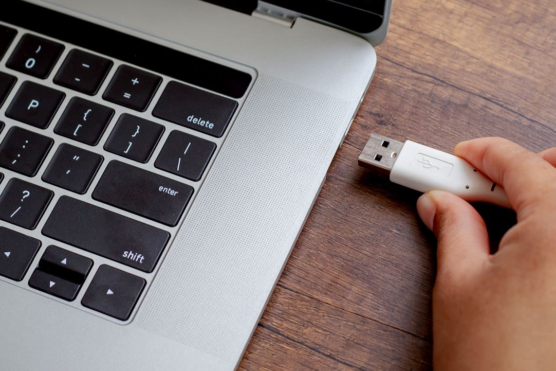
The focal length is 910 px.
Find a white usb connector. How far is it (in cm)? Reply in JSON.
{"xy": [428, 170], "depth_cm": 32.5}
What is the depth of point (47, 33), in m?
0.348
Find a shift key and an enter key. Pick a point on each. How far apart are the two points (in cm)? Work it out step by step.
Shift key: pixel (106, 233), depth ≈ 31.1 cm
Enter key: pixel (143, 192), depth ≈ 31.6 cm
Difference in the image plane ≈ 1.8 cm
Depth difference = 31.6 − 31.1 = 0.5 cm
Total distance = √(difference in the image plane² + depth difference²) = √(1.8² + 0.5²) = 1.9 cm
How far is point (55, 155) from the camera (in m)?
0.323
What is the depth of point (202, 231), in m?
0.310
